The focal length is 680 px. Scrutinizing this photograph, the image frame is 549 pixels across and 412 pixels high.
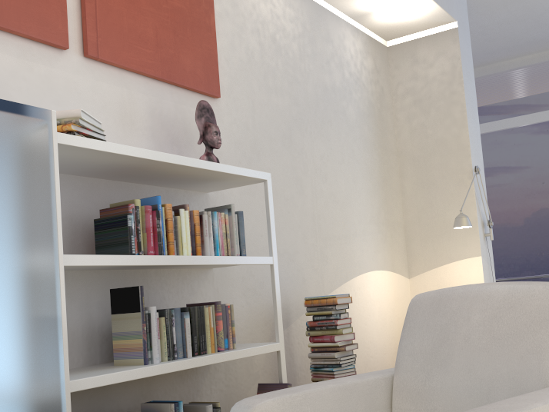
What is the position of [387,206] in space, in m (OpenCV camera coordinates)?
(1.02, 0.00, 6.10)

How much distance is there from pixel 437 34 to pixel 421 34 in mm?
155

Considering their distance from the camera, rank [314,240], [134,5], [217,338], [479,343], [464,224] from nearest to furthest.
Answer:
[479,343] < [217,338] < [134,5] < [314,240] < [464,224]

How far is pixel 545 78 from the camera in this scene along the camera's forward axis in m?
9.00

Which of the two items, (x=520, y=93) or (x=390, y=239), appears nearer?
(x=390, y=239)

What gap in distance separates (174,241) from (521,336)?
5.66 feet

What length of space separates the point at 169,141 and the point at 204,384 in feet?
4.46

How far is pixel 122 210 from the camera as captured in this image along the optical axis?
3006mm

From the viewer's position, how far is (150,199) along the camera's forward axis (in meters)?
3.16

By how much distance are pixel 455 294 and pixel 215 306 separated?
1.47 metres

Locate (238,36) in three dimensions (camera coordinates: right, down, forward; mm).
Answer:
(-230, -1105, 4534)

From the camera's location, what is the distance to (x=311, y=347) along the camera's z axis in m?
4.31

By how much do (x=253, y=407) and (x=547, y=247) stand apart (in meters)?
11.8

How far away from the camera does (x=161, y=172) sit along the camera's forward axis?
3343 mm

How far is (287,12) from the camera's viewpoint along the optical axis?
16.7 ft

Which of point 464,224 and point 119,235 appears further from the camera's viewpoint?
point 464,224

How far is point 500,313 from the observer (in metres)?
2.00

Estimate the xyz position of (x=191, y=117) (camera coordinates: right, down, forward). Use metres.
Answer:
(-0.48, -0.51, 4.03)

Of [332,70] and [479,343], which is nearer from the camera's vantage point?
[479,343]

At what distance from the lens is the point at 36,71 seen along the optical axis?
318 centimetres

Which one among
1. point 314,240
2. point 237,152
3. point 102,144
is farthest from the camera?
point 314,240

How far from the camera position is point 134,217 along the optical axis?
2997 mm

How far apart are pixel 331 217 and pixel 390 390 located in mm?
2995
